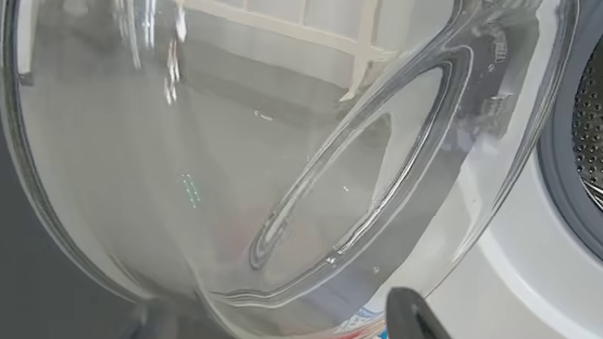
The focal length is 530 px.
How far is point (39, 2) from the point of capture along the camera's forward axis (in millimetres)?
156

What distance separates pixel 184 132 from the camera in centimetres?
17.3

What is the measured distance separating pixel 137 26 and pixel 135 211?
0.194ft

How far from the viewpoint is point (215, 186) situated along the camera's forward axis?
0.179 meters

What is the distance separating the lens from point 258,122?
184 mm

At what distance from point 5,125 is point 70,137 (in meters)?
0.020

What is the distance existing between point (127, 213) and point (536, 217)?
407 millimetres

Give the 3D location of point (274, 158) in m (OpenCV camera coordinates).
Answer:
(-0.010, -0.003, 0.188)

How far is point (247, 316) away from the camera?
0.185 m

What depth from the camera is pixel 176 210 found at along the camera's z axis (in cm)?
17.6

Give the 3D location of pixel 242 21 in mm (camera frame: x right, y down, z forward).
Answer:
(-19, -48, 178)

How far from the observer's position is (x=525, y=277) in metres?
0.498

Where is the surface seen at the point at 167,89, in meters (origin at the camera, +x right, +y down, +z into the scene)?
(-0.042, -0.025, 0.169)

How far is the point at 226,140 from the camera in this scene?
0.588 feet

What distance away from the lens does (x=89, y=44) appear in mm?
160
